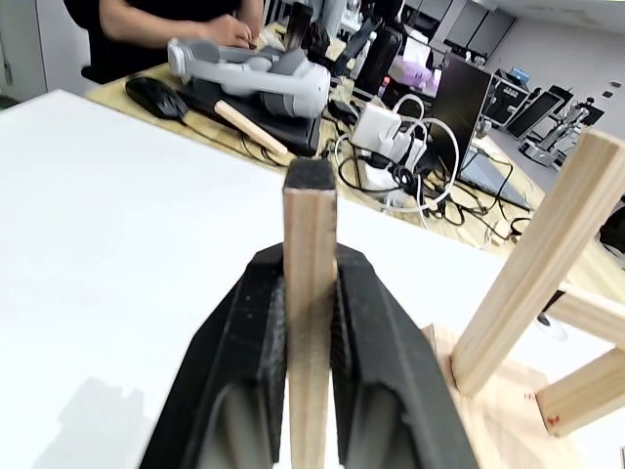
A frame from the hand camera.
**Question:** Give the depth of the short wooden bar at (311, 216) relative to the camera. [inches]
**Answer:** 2.5 in

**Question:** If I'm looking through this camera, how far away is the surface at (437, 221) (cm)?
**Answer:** 54.3 cm

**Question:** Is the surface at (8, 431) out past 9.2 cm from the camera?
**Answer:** yes

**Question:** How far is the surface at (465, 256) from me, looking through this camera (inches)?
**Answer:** 18.5 in

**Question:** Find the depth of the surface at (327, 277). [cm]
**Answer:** 6.8 cm

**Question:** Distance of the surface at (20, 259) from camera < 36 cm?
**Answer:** yes

